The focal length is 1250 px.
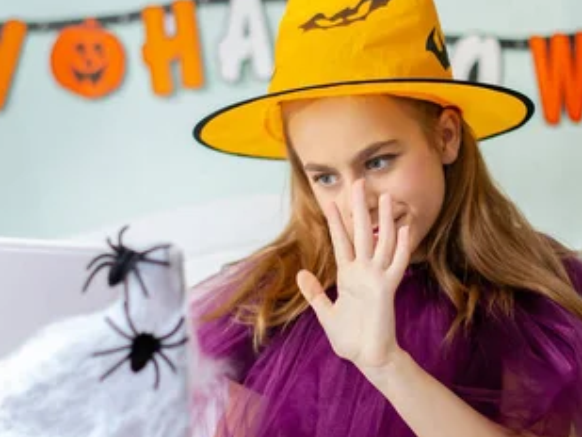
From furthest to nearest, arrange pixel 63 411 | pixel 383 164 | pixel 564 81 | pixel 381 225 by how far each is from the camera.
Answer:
pixel 564 81 → pixel 383 164 → pixel 381 225 → pixel 63 411

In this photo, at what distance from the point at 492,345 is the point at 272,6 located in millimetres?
1884

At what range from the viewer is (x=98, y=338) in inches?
39.9

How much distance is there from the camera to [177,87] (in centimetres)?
354

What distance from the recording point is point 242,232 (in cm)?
351

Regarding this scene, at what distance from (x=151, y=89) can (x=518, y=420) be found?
2.08 metres

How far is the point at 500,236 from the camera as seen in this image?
1.89 metres

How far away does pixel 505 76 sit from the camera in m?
3.44

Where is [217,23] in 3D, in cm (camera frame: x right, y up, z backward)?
(-21, 55, -353)

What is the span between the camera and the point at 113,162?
11.7ft

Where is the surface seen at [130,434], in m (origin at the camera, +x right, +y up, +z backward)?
(-0.13, -0.17, -1.02)

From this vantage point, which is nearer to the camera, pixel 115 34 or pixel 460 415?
pixel 460 415

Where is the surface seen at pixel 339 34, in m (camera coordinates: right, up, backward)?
(0.07, 0.26, -1.77)

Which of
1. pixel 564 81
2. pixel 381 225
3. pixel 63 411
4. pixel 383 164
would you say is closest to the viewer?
pixel 63 411

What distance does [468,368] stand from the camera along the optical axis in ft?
6.03

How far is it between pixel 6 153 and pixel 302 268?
1.77 m

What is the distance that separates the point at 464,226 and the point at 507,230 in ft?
0.25

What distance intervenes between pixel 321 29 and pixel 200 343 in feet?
1.76

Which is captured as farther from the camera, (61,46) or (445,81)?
(61,46)

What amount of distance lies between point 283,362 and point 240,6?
1.80 meters

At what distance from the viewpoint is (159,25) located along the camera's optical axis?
353 centimetres

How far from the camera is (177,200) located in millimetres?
3548

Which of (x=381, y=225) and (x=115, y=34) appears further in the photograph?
(x=115, y=34)
